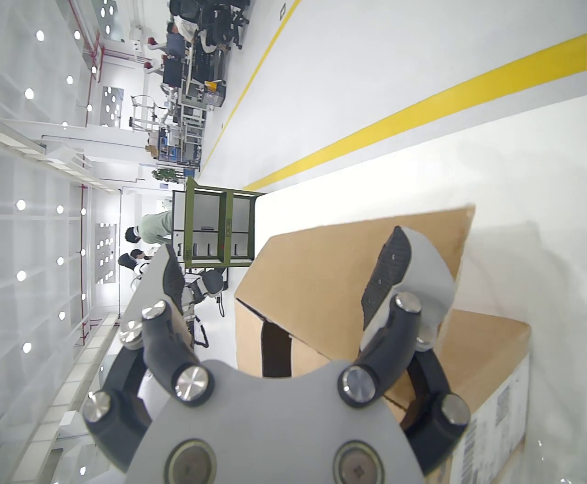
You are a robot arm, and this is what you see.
Q: Is the point at [79, 307] at less than 10 metres from the camera?
A: yes
Q: Estimate how far from the lens the point at [46, 188] is. Measure in meters.
A: 5.04
Q: Straight-line distance, the point at [382, 305] to the point at [469, 184]? Measure in meters.
A: 0.20
Q: I'm trying to tell which is farther from the camera, the point at [184, 72] or the point at [249, 144].
A: point at [184, 72]
Q: what is distance of the point at [41, 279] to the camera
Measure in meters.
A: 4.82
